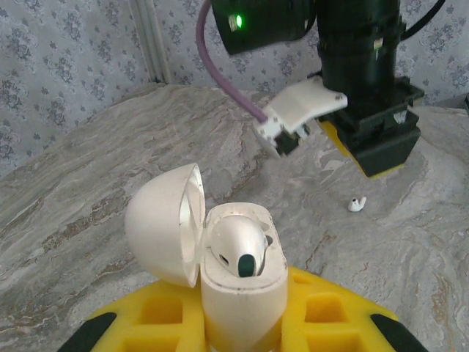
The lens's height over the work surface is 0.271 metres.
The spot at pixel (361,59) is 0.198 metres above the work surface.
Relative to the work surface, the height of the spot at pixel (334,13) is 0.227 metres.
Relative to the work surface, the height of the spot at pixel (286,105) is 0.161 metres.
